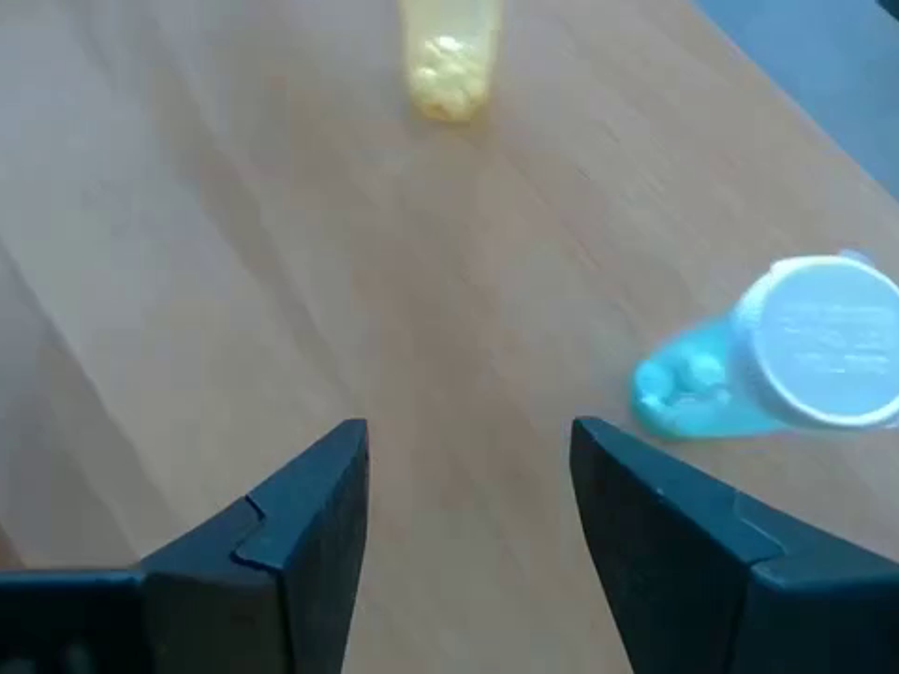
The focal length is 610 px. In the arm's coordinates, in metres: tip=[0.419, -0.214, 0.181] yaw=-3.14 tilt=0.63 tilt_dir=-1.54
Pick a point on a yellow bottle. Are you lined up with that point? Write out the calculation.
Yellow bottle: pixel (450, 27)
Spot straight below the gripper: (468, 459)
Offset right in the image ~ -0.005 m
Offset up in the image ~ 0.109 m
Image right, in the arm's axes = (cos(yaw), sin(yaw)) = (cos(-3.14), sin(-3.14)) = (-1.000, -0.002)
Image up, in the arm's axes = (-sin(yaw), cos(yaw)) = (0.002, -1.000)
Move = offset right * image right + offset up * image up = -0.005 * (-1.000, -0.002) + 0.109 * (0.002, -1.000) = (0.005, -0.109) m
Goal = tip + move = (0.419, -0.214) + (0.005, -0.109) = (0.424, -0.323) m
Length of the move = sqrt(0.005**2 + (-0.109)**2) = 0.109 m
Lined up (within 0.02 m)? 0.109 >= 0.02, so no
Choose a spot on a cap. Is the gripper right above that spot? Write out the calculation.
Cap: pixel (832, 349)
Spot straight below the gripper: (468, 459)
Offset right in the image ~ 0.051 m
Offset up in the image ~ 0.011 m
Image right, in the arm's axes = (cos(yaw), sin(yaw)) = (cos(-3.14), sin(-3.14)) = (-1.000, -0.002)
Image up, in the arm's axes = (-sin(yaw), cos(yaw)) = (0.002, -1.000)
Move = offset right * image right + offset up * image up = 0.051 * (-1.000, -0.002) + 0.011 * (0.002, -1.000) = (-0.051, -0.011) m
Goal = tip + move = (0.419, -0.214) + (-0.051, -0.011) = (0.368, -0.225) m
Length of the move = sqrt((-0.051)**2 + (-0.011)**2) = 0.052 m
Lined up (within 0.02 m)? 0.052 >= 0.02, so no
